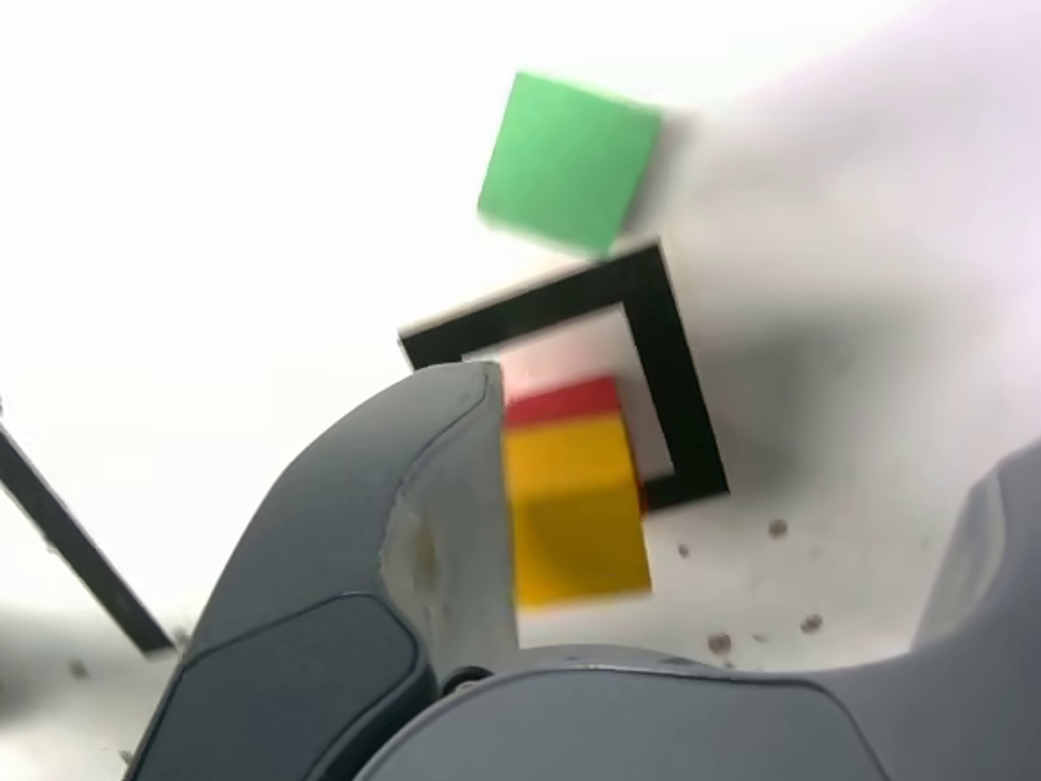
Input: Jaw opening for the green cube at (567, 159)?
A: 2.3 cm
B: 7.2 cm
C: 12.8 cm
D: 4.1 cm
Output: D: 4.1 cm
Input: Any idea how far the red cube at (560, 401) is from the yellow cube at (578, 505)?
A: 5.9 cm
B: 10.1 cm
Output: A: 5.9 cm
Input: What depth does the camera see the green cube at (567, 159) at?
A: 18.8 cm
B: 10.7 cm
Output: A: 18.8 cm
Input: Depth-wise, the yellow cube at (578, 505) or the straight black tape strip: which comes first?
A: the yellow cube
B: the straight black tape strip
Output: A: the yellow cube
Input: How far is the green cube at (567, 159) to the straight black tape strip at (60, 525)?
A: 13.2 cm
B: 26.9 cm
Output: B: 26.9 cm
